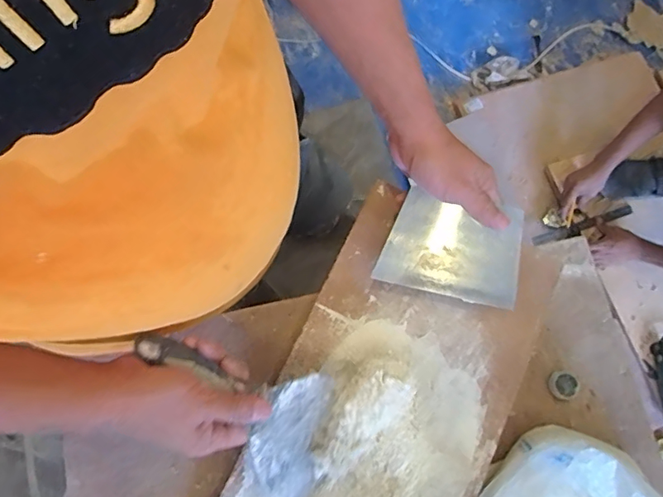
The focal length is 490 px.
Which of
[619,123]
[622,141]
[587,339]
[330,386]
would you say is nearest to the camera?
[330,386]

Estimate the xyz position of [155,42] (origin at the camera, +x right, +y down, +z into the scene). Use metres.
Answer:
(-0.060, -0.071, 0.167)

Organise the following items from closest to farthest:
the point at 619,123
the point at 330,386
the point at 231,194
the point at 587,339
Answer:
the point at 231,194
the point at 330,386
the point at 587,339
the point at 619,123

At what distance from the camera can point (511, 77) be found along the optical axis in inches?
62.09

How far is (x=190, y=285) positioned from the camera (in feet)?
0.986

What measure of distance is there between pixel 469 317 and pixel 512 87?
1265 mm

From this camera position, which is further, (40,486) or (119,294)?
(40,486)

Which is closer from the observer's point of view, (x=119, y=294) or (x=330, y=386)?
(x=119, y=294)

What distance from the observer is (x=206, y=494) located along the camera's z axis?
0.497m

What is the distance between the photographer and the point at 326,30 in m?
0.427

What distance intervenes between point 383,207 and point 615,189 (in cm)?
114.3

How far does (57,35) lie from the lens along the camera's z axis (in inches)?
5.66

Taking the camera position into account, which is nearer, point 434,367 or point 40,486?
point 434,367

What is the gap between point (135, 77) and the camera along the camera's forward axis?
173mm

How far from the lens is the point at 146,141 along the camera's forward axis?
0.210 meters

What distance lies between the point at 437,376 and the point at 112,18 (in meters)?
0.446

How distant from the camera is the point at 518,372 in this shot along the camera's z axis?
1.665 ft

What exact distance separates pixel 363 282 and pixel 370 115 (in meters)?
1.255

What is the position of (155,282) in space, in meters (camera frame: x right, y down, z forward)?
(-0.100, 0.019, 0.275)

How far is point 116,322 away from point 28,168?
13.1cm

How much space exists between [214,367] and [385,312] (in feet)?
0.616

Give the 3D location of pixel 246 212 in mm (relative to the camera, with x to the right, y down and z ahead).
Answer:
(-52, -22, 299)

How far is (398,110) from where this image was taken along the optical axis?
0.437 meters
